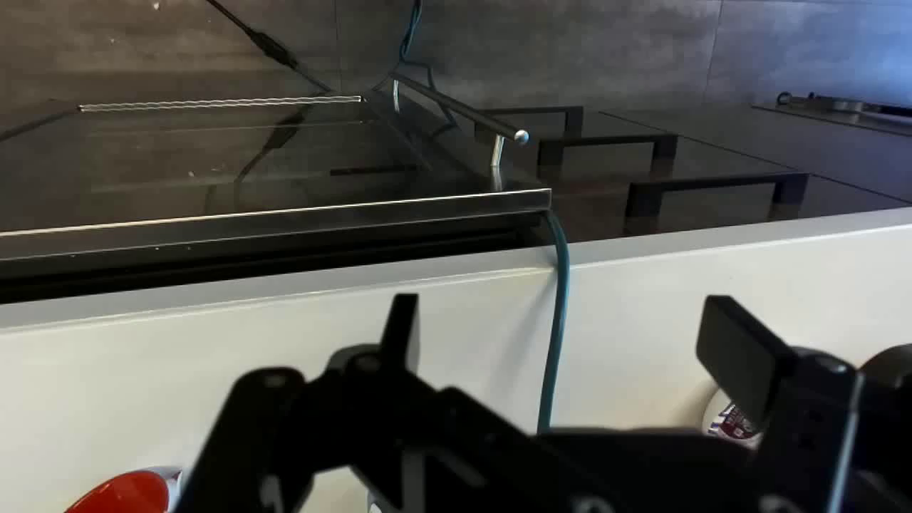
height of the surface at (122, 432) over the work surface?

0.0 inches

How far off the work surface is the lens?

12.4 inches

